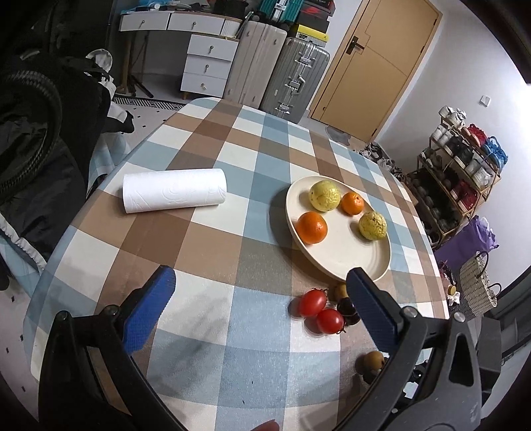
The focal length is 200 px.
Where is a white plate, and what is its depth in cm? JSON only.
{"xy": [343, 250], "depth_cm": 28.2}
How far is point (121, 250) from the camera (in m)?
0.180
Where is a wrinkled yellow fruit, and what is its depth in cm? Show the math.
Location: (325, 196)
Opposite edges: (317, 182), (331, 210)
Apparent size = sqrt((331 - 317)^2 + (210 - 182)^2) = 31 px
Actual size: about 4.7 cm
Depth = focal length * actual size / apparent size = 200 * 4.7 / 31 = 30.3 cm
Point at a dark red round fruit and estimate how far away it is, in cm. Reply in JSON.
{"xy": [312, 303], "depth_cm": 18.9}
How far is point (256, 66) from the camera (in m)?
1.205
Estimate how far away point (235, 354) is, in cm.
15.5
